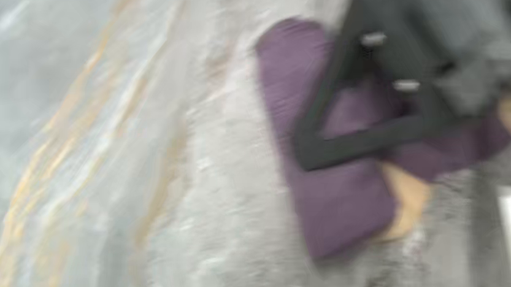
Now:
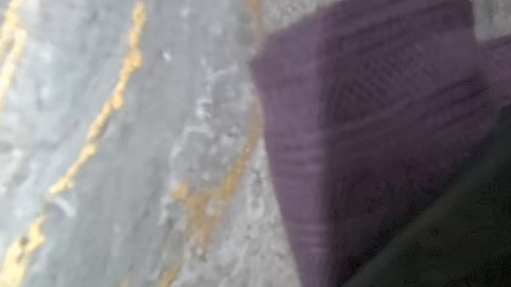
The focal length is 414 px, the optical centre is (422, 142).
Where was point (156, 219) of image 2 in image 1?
[196, 71]
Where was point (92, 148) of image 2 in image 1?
[167, 40]
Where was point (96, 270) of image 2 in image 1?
[173, 91]
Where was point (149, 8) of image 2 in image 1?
out of view
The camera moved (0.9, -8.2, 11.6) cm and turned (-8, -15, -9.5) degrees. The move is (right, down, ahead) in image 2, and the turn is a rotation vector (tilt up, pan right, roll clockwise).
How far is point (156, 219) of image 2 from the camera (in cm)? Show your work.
Match in image 1: (196, 71)
Lens distortion: small, but non-square pixels can throw off triangulation
Estimated depth ≈ 7.9 cm
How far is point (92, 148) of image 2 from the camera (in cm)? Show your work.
Match in image 1: (167, 40)
Lens distortion: small, but non-square pixels can throw off triangulation
Estimated depth ≈ 7.5 cm
